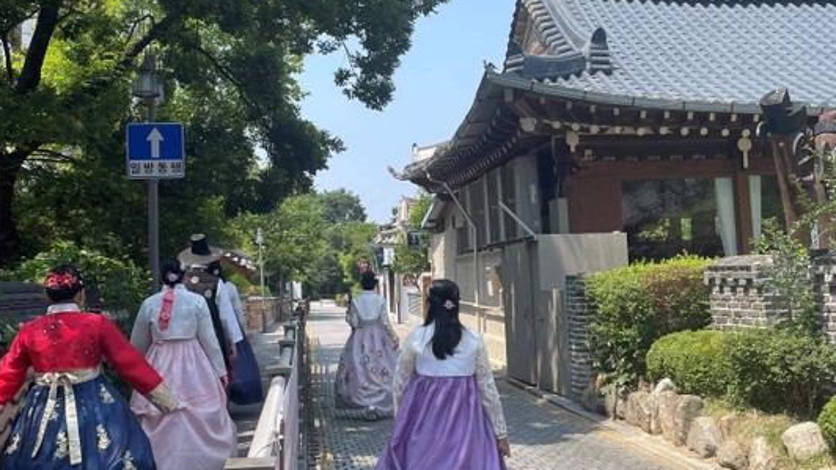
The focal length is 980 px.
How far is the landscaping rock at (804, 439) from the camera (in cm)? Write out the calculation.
Edge pixels: (784, 449), (822, 434)
True size ≈ 31.7 cm
Size in pixels = sqrt((822 - 784)^2 + (449 - 434)^2) = 41 px
Depth = focal length * true size / size in pixels = 980 * 31.7 / 41 = 757.7 cm
